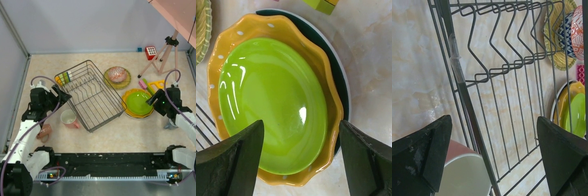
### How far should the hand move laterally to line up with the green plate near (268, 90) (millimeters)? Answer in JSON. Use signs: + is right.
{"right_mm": -38}

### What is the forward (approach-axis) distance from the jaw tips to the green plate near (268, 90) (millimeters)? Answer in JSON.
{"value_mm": 54}

